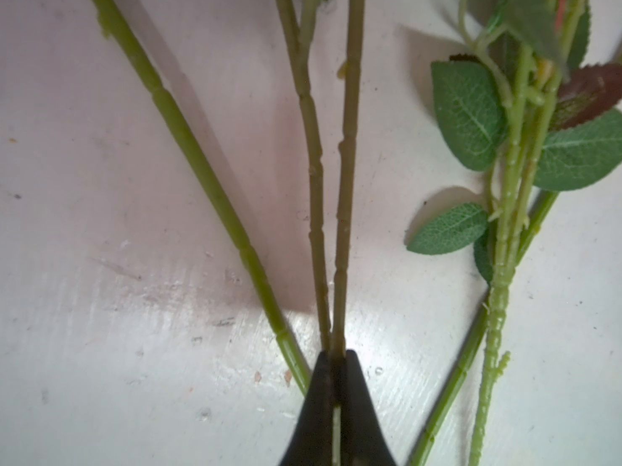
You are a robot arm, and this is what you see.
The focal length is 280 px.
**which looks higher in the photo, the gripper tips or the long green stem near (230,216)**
The long green stem near (230,216).

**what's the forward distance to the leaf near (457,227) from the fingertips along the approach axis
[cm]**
3.6 centimetres.

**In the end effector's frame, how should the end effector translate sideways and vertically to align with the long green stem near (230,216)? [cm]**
3.5 centimetres to the left and 4.3 centimetres up.

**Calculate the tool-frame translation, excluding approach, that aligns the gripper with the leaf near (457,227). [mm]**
50 millimetres to the right and 31 millimetres up.

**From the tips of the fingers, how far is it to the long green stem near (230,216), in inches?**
2.3 inches.

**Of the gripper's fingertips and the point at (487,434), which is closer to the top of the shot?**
The gripper's fingertips.

